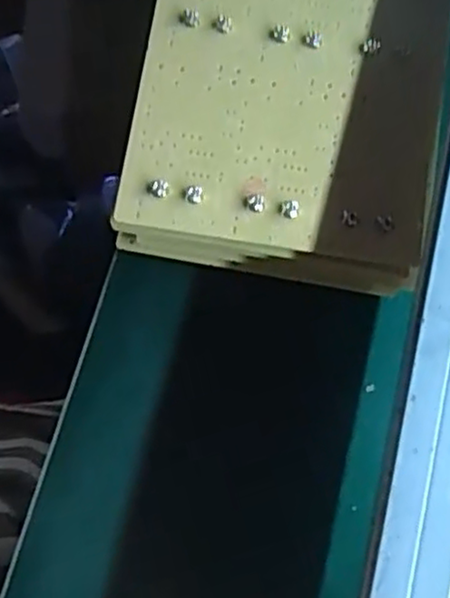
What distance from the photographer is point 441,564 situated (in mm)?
205

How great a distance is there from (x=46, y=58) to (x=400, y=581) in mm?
783

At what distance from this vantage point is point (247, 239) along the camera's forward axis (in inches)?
10.23

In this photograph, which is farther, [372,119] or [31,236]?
[31,236]

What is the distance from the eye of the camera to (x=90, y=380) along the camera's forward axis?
279mm

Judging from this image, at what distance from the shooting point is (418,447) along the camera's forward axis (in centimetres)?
21.2

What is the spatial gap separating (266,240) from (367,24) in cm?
9.8

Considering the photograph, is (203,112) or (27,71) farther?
(27,71)

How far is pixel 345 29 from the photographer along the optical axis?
276mm

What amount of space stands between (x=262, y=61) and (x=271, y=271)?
81 millimetres

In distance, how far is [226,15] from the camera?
27.4 centimetres

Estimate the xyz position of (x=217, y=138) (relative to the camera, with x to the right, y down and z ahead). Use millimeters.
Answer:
(-3, -60, 267)

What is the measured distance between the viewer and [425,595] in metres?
0.203

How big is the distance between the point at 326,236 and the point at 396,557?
0.110m

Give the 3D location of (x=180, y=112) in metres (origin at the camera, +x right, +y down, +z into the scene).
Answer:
(-0.017, -0.070, 0.267)

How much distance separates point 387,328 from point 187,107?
11.5cm

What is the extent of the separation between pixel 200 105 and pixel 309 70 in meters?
0.044

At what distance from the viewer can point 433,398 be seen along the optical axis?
215 millimetres

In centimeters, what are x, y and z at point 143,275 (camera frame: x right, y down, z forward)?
(-3.2, -0.9, 28.5)

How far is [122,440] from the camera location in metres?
0.273
